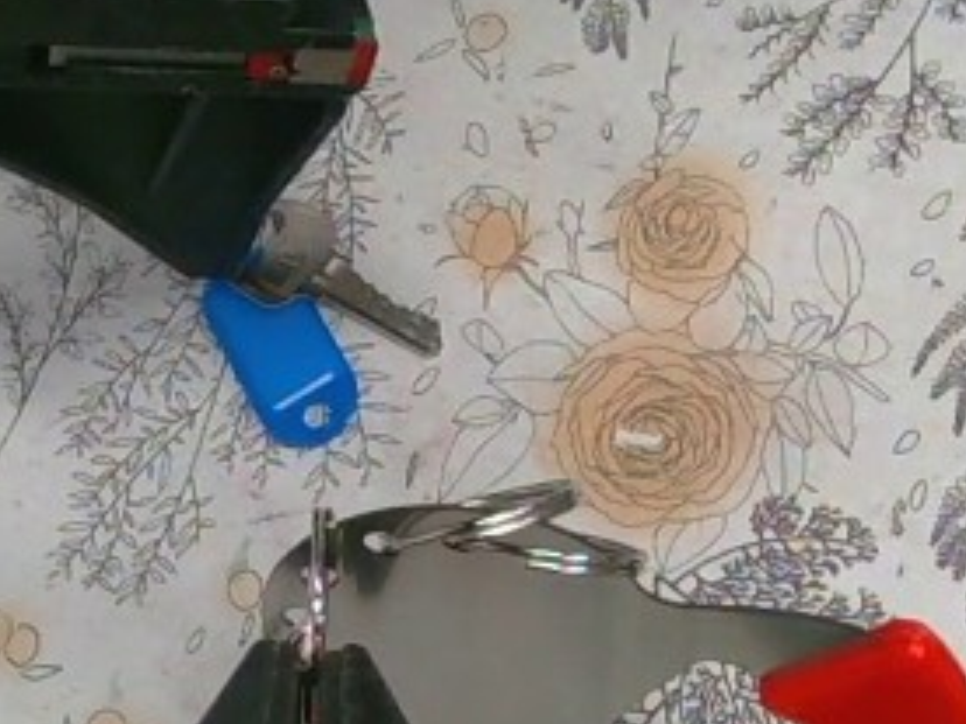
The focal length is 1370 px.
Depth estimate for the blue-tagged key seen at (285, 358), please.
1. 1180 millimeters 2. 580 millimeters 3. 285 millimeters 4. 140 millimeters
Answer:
3. 285 millimeters
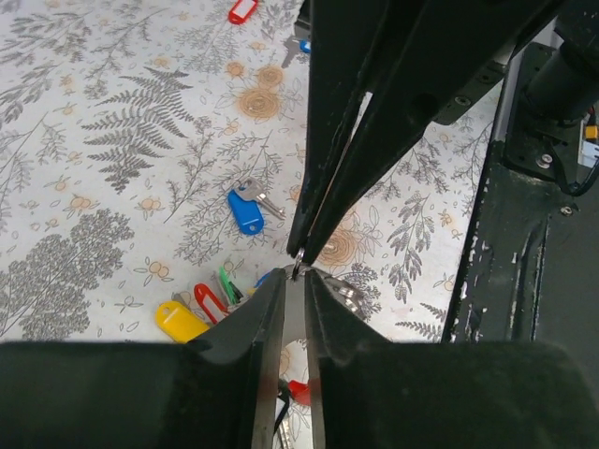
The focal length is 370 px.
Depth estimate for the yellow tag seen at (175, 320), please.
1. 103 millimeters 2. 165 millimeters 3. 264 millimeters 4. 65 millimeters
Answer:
3. 264 millimeters
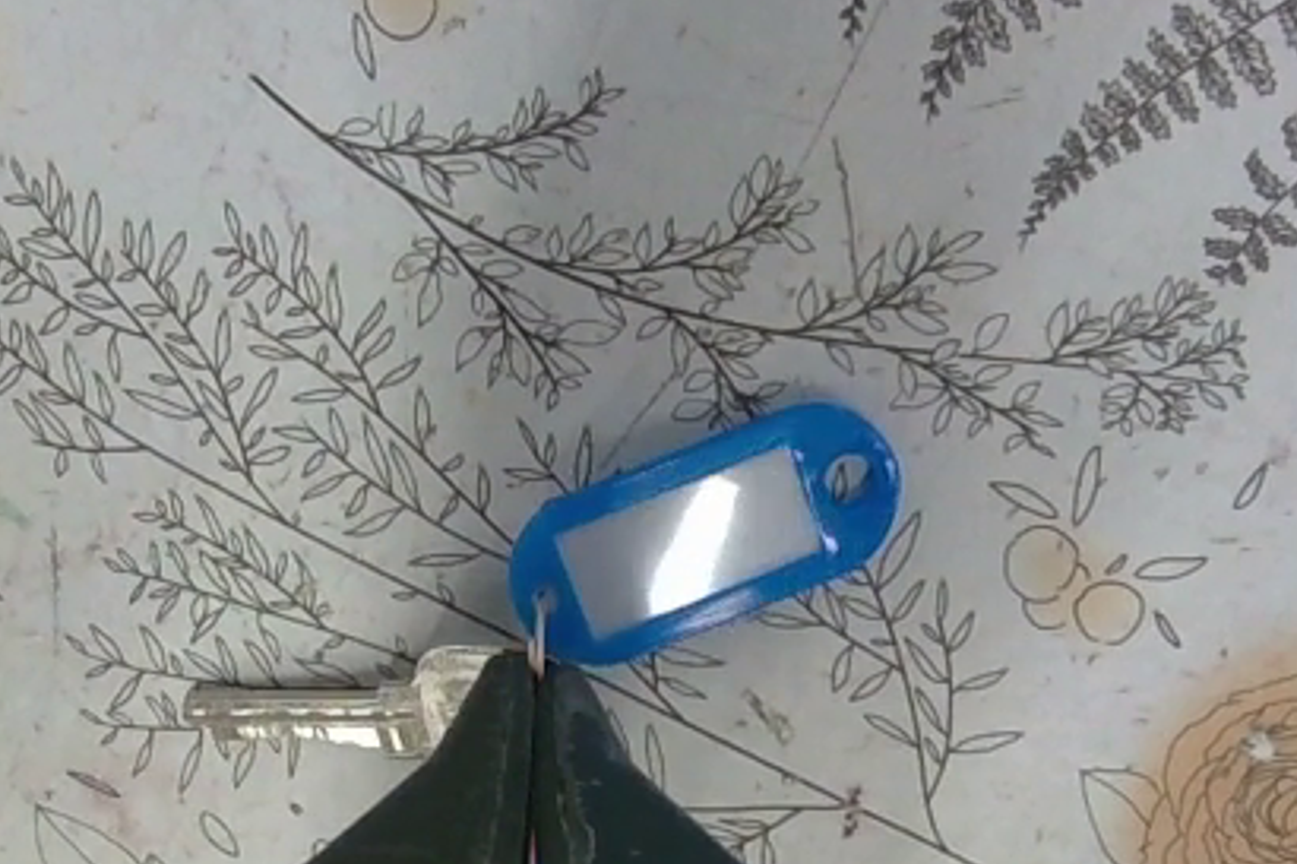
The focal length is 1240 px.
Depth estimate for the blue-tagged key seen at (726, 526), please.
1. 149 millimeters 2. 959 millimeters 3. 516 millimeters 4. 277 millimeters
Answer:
1. 149 millimeters
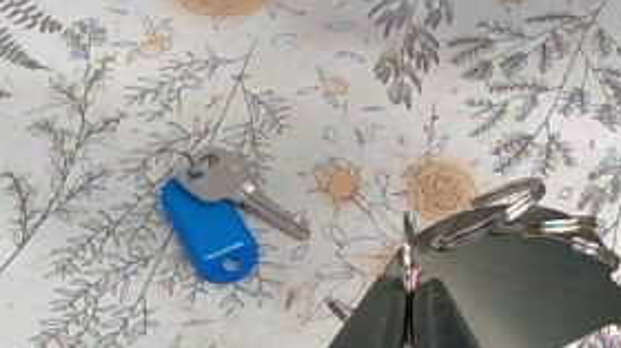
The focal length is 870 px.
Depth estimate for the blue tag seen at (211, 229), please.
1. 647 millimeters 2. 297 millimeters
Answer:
2. 297 millimeters
